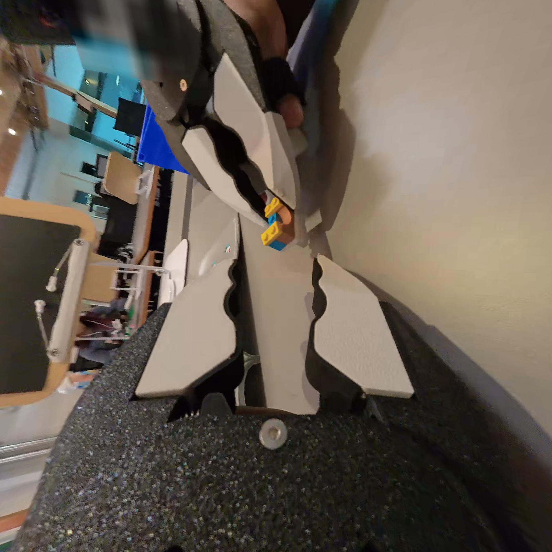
Depth of the spot at pixel 410,248 from the viewer (millimeters)? Reply in plain English.
The range from the camera to the spot at pixel 410,248 is 120 mm.

Estimate depth: the spot at pixel 94,250. I need it in millimeters. Reply in plain English.
In this image, the depth of the spot at pixel 94,250 is roughly 3235 mm.

Camera-to-spot at pixel 461,173 range (millimeters)? Reply in plain English.
The spot at pixel 461,173 sits 107 mm from the camera.

Distance of the spot at pixel 304,277 from the lens (millimeters)? Reply in plain English.
From the lens, the spot at pixel 304,277 is about 178 mm away.

Depth comparison between the spot at pixel 202,190 and the spot at pixel 358,186: which is farther? Reply in plain English.
Comparing how far the spot at pixel 202,190 and the spot at pixel 358,186 are from the camera, the farther is the spot at pixel 202,190.

At what distance from the camera does the spot at pixel 452,71 appear (millimeters)? Reply in plain English.
The z-distance from the camera to the spot at pixel 452,71 is 118 mm.

